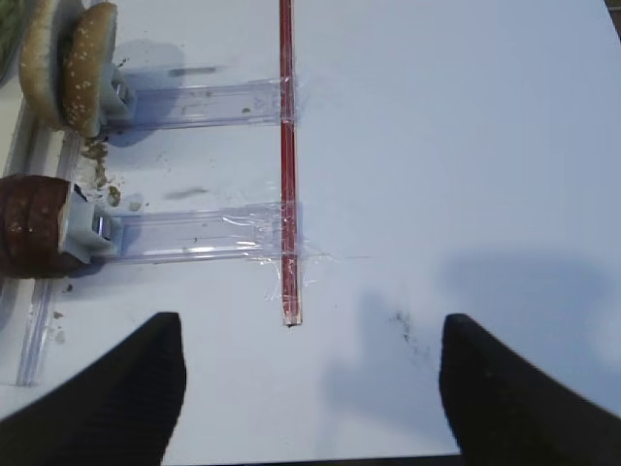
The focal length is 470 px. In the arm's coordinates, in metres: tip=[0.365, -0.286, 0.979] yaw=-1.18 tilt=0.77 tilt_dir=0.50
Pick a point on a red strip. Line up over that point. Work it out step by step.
Red strip: pixel (292, 310)
Going straight down, the gripper lands at: (341, 385)
Gap right in the picture ≈ -0.030 m
Gap up in the picture ≈ 0.045 m
Picture right, in the arm's axes = (cos(yaw), sin(yaw)) = (cos(-1.18), sin(-1.18)) = (0.381, -0.925)
Picture up, in the arm's axes = (-sin(yaw), cos(yaw)) = (0.925, 0.381)
Move = gap right × picture right + gap up × picture up = -0.030 × (0.381, -0.925) + 0.045 × (0.925, 0.381) = (0.030, 0.045) m
Target = tip + move = (0.365, -0.286) + (0.030, 0.045) = (0.395, -0.241) m
Distance to move = √(0.030² + 0.045²) = 0.054 m
Lined up before moving (within 0.02 m)? 0.054 ≥ 0.02, so no
